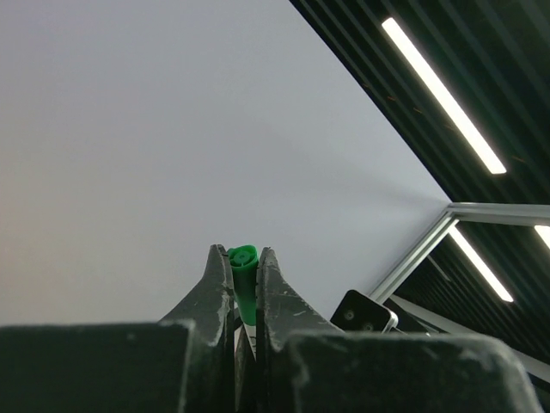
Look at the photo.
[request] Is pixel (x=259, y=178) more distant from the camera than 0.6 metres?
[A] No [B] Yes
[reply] [B]
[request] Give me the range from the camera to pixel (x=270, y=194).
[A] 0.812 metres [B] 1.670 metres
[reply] [A]
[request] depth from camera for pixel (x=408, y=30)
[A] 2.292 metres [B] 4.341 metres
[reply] [A]
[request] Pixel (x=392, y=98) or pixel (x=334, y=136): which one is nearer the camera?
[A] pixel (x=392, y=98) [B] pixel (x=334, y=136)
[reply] [B]
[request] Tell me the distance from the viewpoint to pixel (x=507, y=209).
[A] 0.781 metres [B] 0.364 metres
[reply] [A]
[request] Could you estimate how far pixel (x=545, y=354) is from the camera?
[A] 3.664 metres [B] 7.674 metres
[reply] [A]
